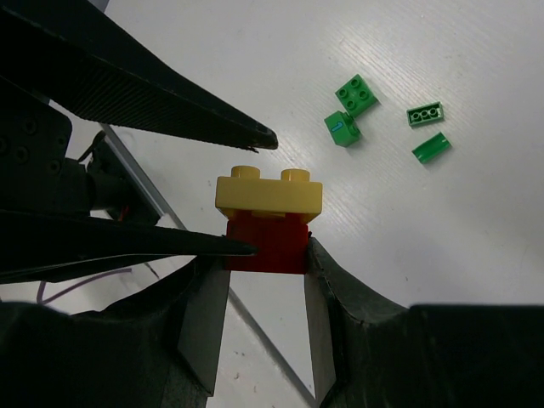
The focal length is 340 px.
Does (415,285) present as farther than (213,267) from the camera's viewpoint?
Yes

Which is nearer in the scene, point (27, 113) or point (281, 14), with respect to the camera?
point (27, 113)

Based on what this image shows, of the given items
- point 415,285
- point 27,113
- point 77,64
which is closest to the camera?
point 77,64

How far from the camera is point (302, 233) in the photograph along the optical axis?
0.419 feet

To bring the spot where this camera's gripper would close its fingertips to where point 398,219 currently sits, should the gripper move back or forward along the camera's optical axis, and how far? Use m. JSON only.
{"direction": "forward", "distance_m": 0.207}

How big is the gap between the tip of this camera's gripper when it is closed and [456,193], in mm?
255

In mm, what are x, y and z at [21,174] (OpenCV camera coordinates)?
(-84, -9, 107)

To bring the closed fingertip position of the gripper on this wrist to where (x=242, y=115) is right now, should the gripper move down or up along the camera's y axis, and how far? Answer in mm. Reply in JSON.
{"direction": "up", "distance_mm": 45}

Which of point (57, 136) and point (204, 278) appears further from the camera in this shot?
point (57, 136)

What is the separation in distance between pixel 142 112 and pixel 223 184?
0.113ft

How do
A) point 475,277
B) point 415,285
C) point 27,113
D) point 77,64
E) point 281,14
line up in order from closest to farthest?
point 77,64 < point 27,113 < point 475,277 < point 415,285 < point 281,14

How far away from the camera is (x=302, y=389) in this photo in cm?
42.4

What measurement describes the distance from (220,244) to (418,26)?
344 mm

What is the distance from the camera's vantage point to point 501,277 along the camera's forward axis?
12.28 inches

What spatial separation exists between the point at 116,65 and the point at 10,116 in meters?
0.046

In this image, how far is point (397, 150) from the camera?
353 millimetres

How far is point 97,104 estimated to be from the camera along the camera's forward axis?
0.101m

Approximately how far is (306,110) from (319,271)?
33.1 centimetres

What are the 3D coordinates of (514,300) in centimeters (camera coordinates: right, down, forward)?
(22.0, 9.1, 30.7)

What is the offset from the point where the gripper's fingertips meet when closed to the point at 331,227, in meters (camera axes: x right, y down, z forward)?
(0.067, 0.011, 0.246)

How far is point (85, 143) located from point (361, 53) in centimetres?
53.1

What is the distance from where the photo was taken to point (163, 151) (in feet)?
1.740

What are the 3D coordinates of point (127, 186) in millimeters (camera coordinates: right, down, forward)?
(-254, -26, 560)

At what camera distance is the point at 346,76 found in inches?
14.85

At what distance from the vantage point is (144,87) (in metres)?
0.087

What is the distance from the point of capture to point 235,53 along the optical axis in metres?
0.452

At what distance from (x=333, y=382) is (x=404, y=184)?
0.315 meters
